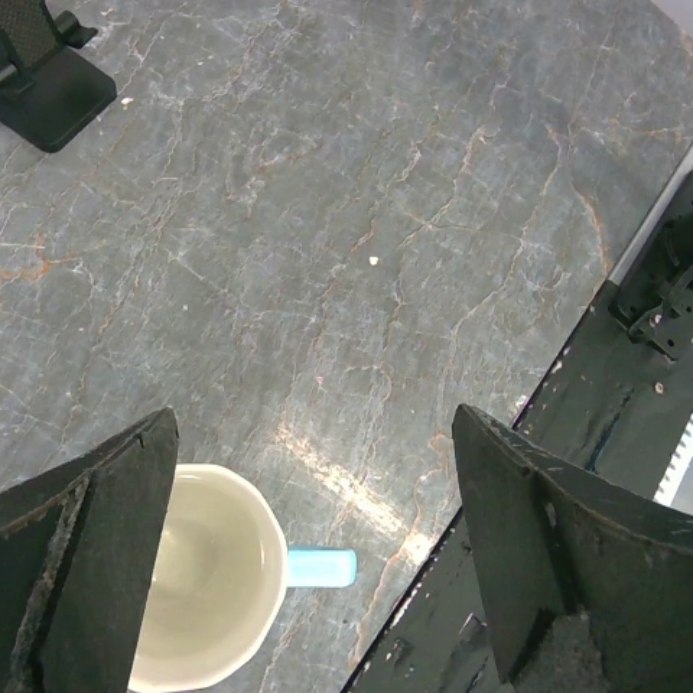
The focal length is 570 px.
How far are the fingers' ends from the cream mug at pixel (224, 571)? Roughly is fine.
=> About 14 centimetres straight-line.
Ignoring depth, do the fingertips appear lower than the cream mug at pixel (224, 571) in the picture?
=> No.
